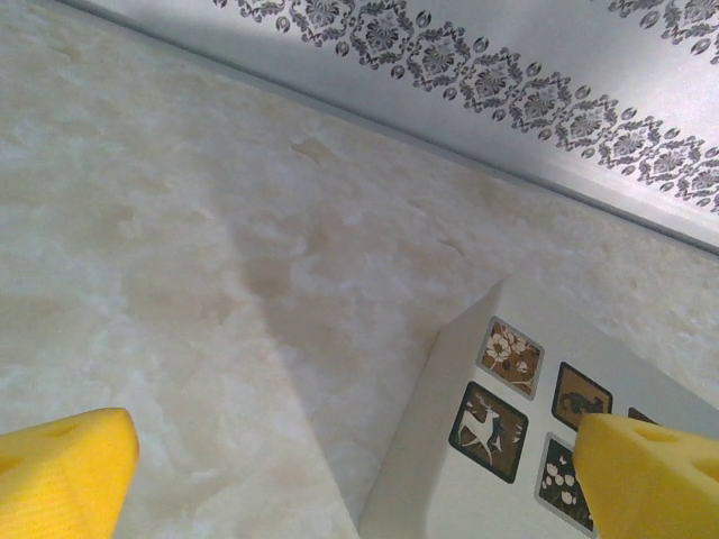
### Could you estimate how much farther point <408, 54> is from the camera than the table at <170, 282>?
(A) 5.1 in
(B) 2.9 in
A

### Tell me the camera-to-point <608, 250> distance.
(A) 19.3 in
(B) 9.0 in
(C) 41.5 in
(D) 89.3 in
A

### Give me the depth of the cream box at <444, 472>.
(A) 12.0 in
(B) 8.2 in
B

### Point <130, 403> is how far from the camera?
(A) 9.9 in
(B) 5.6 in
A

